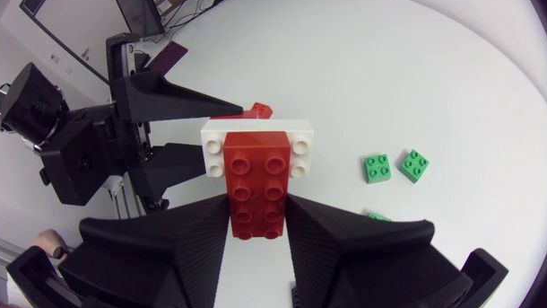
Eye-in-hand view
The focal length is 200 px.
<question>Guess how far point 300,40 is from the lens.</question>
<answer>0.410 meters</answer>
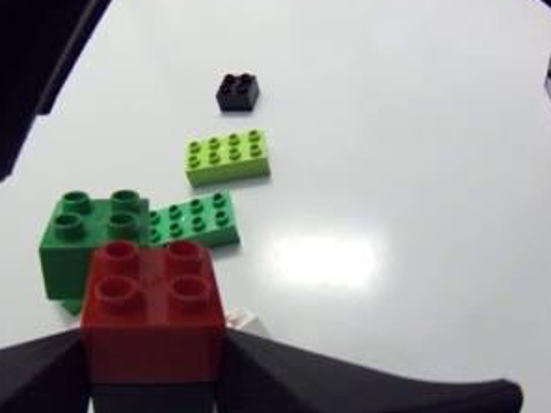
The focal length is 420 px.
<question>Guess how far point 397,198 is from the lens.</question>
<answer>0.293 meters</answer>
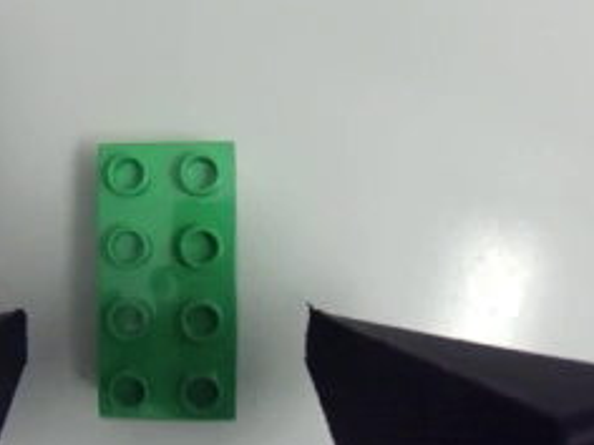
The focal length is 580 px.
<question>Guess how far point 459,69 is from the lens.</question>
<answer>0.156 meters</answer>
